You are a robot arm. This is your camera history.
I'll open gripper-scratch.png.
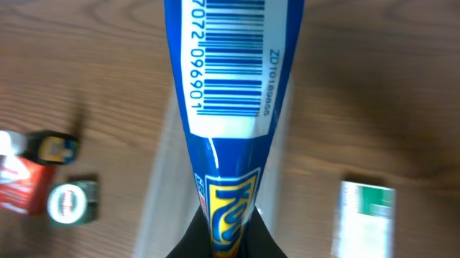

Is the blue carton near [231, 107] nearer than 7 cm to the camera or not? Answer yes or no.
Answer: yes
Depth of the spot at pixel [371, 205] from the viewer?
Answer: 27.8 cm
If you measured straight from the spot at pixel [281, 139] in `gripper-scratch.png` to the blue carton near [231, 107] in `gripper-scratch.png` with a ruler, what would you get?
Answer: 29.4 cm
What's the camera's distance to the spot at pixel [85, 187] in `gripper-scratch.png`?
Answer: 34.9 cm
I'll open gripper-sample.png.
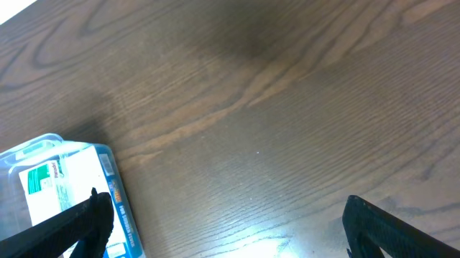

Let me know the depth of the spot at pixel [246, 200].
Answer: 31.6 cm
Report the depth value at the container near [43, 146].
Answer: 30.7 cm
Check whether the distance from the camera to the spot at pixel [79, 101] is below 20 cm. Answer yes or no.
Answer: no
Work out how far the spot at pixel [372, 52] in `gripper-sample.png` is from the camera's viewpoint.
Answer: 29.6 cm
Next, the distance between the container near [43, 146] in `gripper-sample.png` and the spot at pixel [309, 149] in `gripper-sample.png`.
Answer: 35.2 cm
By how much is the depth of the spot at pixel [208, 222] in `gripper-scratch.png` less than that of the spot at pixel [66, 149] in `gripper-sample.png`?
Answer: 25.9 cm
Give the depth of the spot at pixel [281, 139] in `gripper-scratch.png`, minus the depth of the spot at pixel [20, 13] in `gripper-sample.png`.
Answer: -7.3 cm
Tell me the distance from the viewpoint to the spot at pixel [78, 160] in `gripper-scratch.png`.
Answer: 38.8 cm
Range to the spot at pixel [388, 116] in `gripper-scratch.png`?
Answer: 31.9 cm
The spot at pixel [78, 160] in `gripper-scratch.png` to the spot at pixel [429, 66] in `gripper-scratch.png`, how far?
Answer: 55.5 cm
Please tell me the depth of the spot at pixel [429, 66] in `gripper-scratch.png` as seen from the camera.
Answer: 32.2 cm
